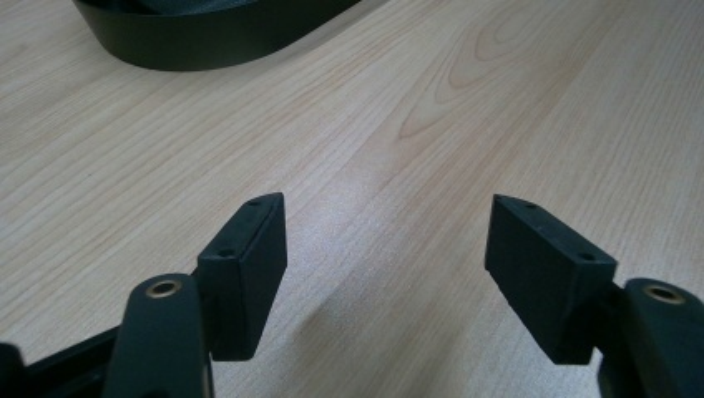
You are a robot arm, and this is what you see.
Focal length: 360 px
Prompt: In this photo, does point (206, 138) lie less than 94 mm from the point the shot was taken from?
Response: no

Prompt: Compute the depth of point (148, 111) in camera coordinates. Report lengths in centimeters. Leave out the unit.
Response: 17.7

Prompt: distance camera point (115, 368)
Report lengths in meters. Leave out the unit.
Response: 0.048

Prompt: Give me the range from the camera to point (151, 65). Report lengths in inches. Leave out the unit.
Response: 7.7

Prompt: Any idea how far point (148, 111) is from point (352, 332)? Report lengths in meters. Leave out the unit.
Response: 0.147

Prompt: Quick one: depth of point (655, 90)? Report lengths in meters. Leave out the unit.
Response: 0.180

